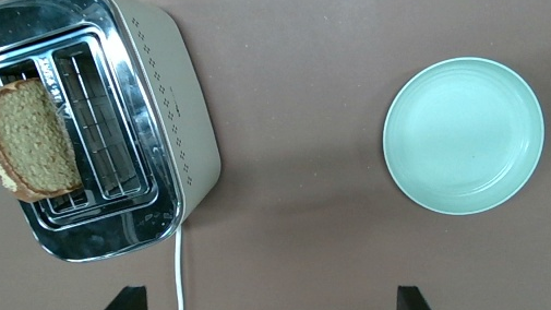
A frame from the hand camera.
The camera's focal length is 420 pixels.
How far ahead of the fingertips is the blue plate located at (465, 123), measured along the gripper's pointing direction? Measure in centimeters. The fingertips would draw even with the blue plate located at (465, 123) after a forward move of 38.1 cm.
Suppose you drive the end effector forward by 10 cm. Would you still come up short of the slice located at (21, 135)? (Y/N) Y
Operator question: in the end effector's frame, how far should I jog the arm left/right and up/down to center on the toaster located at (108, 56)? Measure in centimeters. Aligning the claw with the toaster located at (108, 56) in the gripper's own frame takes 15.6 cm left and 11.2 cm up.
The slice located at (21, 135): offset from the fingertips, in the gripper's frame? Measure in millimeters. The TCP reaches the slice located at (21, 135) after a tool-frame translation of 226 mm left, 44 mm up and 194 mm forward.
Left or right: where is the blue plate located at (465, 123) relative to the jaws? To bring the tool in line with the blue plate located at (465, 123), nudge it right.
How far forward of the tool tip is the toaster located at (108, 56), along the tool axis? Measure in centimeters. Depth-wise, along the approach, the toaster located at (108, 56) lies in front of the fingers by 21.0 cm.
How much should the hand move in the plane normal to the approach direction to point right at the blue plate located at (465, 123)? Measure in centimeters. The alignment correction needed for the blue plate located at (465, 123) in the tool frame is 22.1 cm right and 4.3 cm up.
